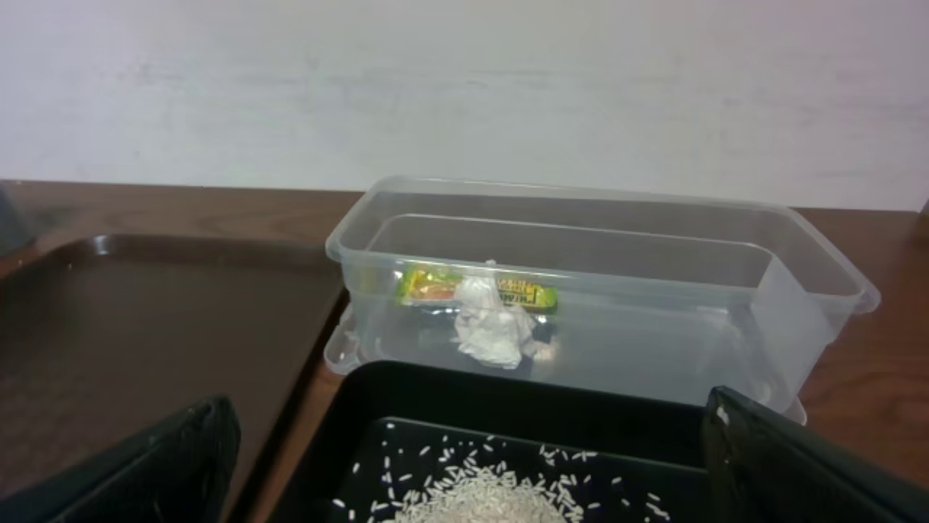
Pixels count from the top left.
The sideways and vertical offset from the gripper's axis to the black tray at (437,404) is 0.6 in to the left and 5.1 in down.
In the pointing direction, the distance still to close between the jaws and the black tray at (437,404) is 6.0 in.
